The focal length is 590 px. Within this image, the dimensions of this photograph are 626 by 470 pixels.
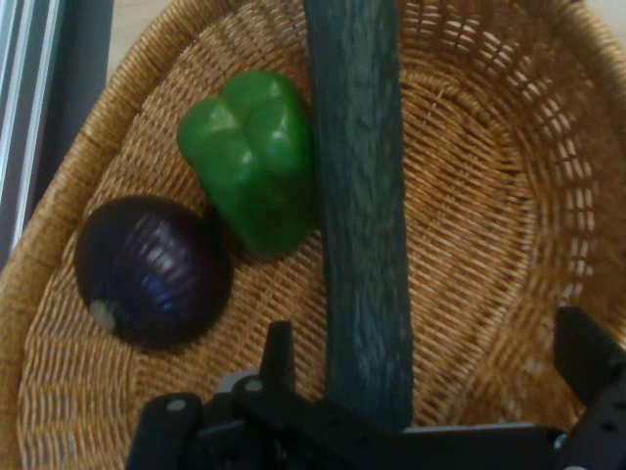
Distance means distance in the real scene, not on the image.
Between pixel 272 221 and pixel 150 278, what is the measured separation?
62 millimetres

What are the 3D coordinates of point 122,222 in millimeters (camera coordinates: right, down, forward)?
(-89, -5, 278)

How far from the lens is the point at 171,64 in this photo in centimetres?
31.5

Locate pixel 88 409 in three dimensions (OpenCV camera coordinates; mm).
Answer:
(-117, 91, 311)

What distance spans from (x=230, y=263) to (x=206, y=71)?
4.22 inches

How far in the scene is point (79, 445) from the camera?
0.988 feet

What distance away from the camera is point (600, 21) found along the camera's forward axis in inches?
9.36

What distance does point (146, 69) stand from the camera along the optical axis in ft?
1.01

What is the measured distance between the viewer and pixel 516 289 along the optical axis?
0.28m

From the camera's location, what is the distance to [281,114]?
0.861 ft

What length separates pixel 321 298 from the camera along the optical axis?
30.2 cm

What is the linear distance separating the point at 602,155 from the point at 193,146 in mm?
179

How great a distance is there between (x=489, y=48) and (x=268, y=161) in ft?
0.40

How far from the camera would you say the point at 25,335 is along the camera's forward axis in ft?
1.02

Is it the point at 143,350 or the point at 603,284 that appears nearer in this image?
the point at 603,284

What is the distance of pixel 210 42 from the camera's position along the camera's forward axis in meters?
0.32

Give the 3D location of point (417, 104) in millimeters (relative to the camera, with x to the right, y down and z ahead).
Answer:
(54, -68, 311)

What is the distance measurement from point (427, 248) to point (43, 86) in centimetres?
38.1

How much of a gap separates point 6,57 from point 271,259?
1.074 feet
